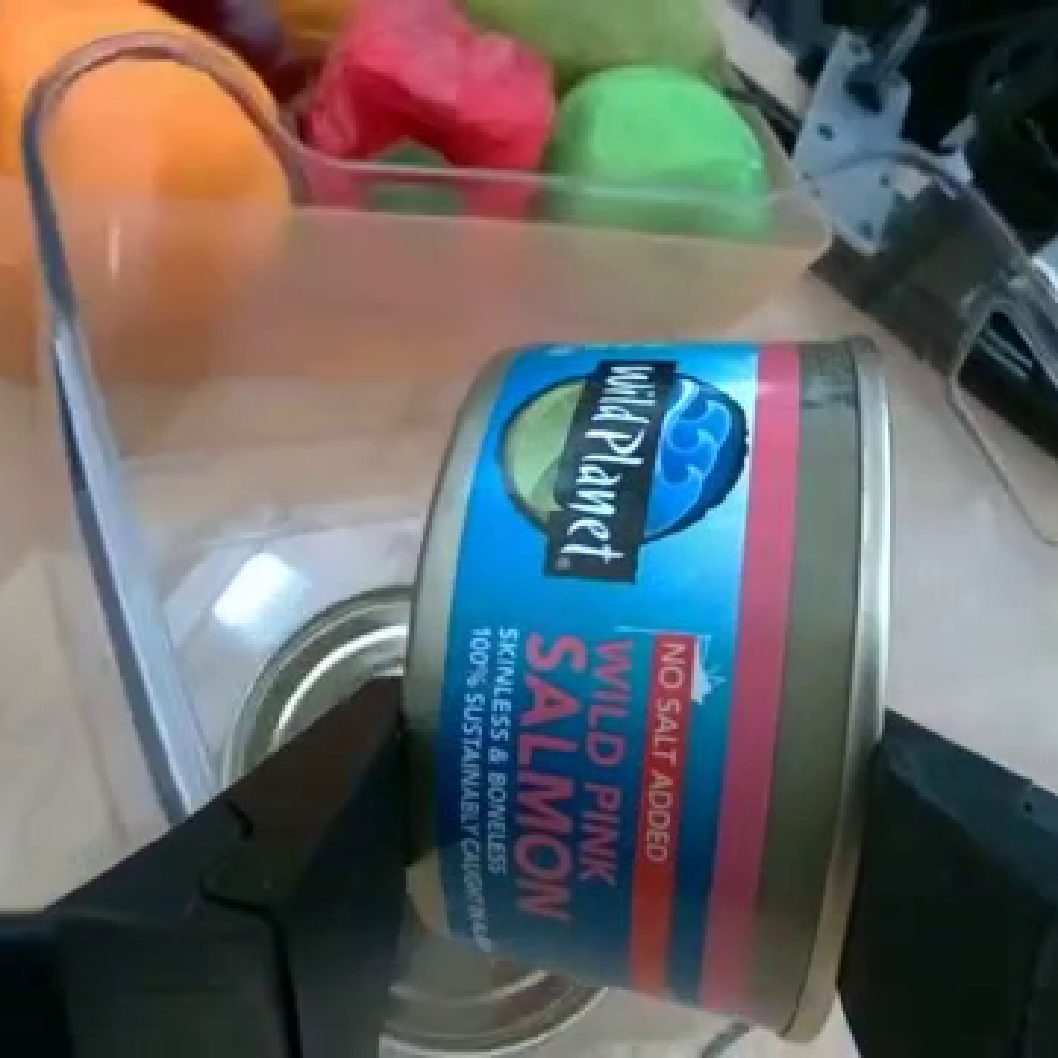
Would the can at (645, 659) go between two walls 80 millimetres apart? (Y/N) -> Y
Give me a length estimate for the can at (645, 659). -> Looks like 65 millimetres.
Tell me the distance from the viewpoint to the can at (645, 659). -> Around 84 millimetres.
